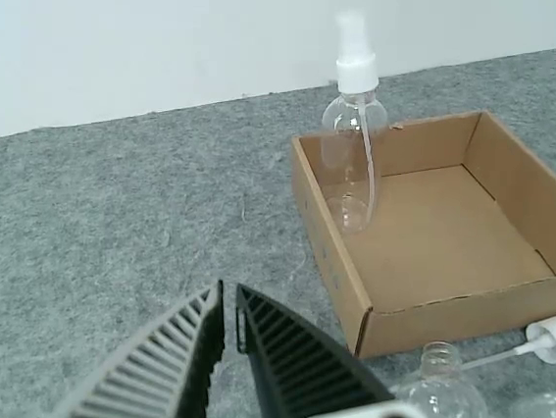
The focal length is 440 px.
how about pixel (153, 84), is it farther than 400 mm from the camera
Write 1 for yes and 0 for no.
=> 1
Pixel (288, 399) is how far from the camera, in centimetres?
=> 8.5
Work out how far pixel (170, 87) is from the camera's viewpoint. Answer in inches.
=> 23.4
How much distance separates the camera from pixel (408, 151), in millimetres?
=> 409
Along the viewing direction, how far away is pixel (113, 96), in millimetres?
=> 585
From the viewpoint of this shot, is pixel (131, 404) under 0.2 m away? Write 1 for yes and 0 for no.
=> 1
